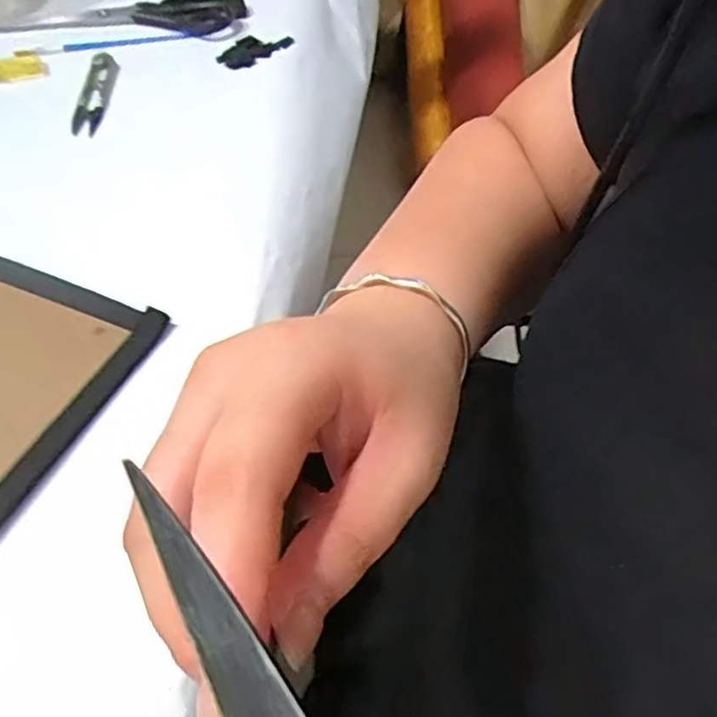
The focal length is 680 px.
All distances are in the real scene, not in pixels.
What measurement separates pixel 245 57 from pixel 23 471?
409 millimetres

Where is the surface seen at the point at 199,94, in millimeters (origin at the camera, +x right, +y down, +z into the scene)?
(-162, -269, 701)

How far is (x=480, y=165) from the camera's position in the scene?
13.81 inches

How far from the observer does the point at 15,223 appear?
74.8 cm

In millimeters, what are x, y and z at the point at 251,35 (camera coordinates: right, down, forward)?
(-98, -297, 632)

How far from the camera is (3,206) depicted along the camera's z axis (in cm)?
72.2

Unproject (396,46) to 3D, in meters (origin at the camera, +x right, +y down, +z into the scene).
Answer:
(0.108, -0.877, 1.913)

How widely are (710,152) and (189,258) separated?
0.796m

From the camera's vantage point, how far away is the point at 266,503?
0.153 metres

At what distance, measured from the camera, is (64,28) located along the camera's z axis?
24.64 inches

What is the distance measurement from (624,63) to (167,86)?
1.692 feet

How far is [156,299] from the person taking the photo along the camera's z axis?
3.125 ft

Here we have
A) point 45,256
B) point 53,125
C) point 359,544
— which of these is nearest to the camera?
point 359,544

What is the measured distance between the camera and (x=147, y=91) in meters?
0.656

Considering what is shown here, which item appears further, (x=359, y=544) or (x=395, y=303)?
(x=395, y=303)

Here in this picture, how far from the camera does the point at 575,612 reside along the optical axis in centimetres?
27.9

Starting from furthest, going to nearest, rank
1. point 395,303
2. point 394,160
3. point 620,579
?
point 394,160, point 620,579, point 395,303

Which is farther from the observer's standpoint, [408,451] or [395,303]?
[395,303]

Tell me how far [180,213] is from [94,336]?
501 mm

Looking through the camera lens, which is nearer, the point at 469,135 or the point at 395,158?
the point at 469,135

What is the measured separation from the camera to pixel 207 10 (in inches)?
24.33

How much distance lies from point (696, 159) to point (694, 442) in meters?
0.112

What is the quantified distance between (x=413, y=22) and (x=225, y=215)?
1.005m
